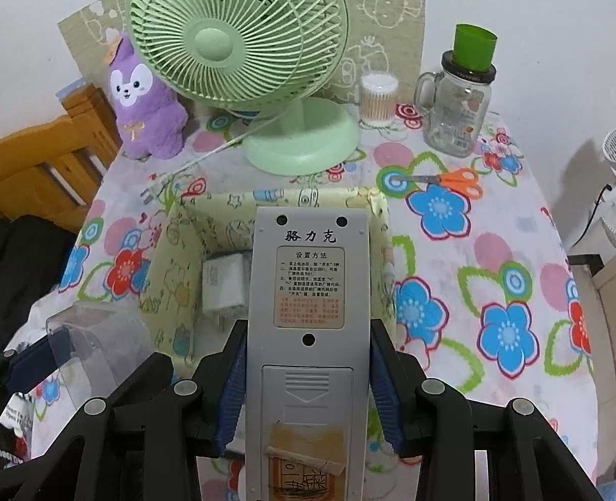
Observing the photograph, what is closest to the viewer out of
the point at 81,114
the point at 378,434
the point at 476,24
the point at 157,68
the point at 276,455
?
the point at 276,455

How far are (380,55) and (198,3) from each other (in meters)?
0.33

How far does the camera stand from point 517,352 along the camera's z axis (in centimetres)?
25.6

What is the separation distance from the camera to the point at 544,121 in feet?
1.50

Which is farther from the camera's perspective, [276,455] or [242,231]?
[242,231]

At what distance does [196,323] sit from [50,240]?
0.77m

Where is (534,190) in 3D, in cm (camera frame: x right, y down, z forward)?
(32.9, -8.8, 35.7)

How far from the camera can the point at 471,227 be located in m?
0.34

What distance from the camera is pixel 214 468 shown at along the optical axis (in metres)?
0.23

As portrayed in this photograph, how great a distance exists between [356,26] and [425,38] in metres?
0.11

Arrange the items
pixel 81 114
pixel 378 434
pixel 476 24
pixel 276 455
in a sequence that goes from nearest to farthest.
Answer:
pixel 276 455, pixel 378 434, pixel 476 24, pixel 81 114

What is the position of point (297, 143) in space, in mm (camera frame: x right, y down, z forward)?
(-15, -146, 406)

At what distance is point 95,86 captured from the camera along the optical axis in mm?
418

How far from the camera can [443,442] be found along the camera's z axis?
5.5 centimetres

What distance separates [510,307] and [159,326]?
0.35 m

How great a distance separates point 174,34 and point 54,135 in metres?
0.48

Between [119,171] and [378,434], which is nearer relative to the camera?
[378,434]

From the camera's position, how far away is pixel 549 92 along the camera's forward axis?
400 mm

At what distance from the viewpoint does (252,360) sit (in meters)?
0.10

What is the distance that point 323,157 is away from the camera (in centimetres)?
40.0

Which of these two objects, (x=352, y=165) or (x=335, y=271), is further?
(x=352, y=165)

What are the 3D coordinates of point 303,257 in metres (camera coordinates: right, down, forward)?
(-0.002, 0.003, 0.112)

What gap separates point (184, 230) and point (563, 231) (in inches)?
42.12
